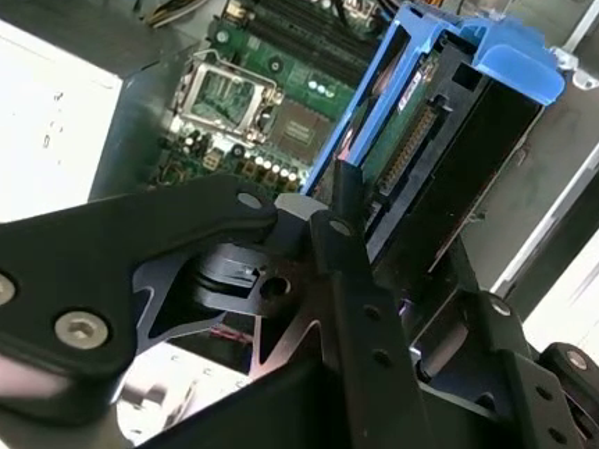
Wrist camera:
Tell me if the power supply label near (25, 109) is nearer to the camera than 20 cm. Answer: No
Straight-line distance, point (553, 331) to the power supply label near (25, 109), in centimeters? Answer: 47.0 cm
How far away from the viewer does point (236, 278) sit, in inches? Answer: 4.4 in
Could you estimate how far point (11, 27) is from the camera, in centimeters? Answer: 28.8 cm
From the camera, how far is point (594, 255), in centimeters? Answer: 47.2 cm
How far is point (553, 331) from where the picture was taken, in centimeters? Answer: 50.8 cm
